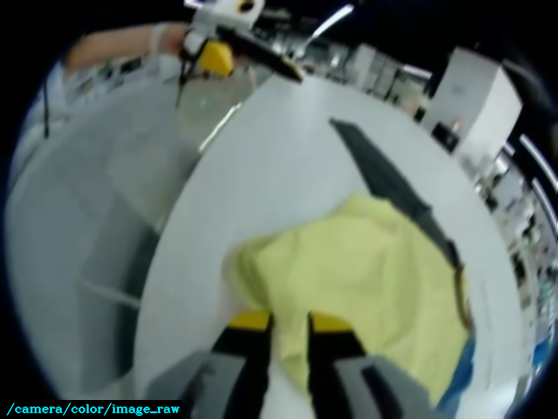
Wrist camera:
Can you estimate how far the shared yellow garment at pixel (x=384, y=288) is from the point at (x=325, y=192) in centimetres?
approx. 14.5 centimeters
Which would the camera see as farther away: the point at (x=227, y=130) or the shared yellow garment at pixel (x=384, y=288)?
the point at (x=227, y=130)
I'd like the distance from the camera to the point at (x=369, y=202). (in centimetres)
approx. 23.1 centimeters
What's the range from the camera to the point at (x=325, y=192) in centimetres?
approx. 24.4 centimeters
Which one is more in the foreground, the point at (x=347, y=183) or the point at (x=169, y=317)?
the point at (x=169, y=317)
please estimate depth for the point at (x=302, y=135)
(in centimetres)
approx. 33.5 centimeters
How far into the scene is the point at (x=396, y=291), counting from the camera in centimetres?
approx. 16.7 centimeters
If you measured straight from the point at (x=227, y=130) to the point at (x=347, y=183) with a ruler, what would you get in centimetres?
approx. 24.0 centimeters
